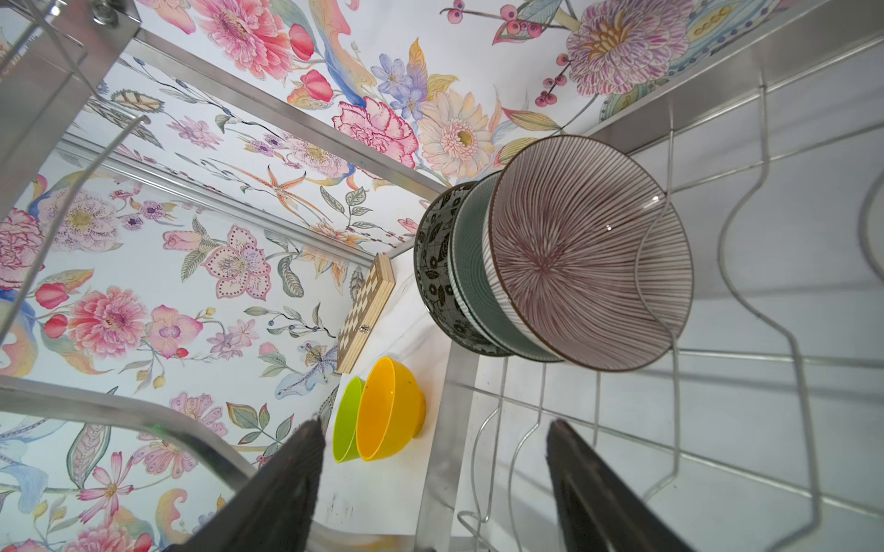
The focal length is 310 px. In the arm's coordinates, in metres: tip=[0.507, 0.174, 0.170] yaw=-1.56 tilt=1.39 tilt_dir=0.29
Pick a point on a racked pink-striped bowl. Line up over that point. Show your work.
Racked pink-striped bowl: pixel (588, 253)
Going straight down, the gripper lands at: (685, 492)
Gap right in the image ≈ 0.029 m (measured parallel to the ground, though from here the point appears left of the landing spot)
Gap up in the image ≈ 0.108 m
Image right, in the arm's axes = (cos(yaw), sin(yaw)) = (cos(-1.56), sin(-1.56)) = (0.011, -1.000)
Image up, in the arm's axes = (-sin(yaw), cos(yaw)) = (1.000, 0.011)
Move = gap right × image right + gap up × image up = 0.029 × (0.011, -1.000) + 0.108 × (1.000, 0.011) = (0.108, -0.028) m
New position = tip + move = (0.507, 0.174) + (0.108, -0.028) = (0.615, 0.146) m
Length of the move = √(0.108² + (-0.028)²) = 0.112 m
Lined up to begin with (within 0.02 m)? 0.112 ≥ 0.02, so no
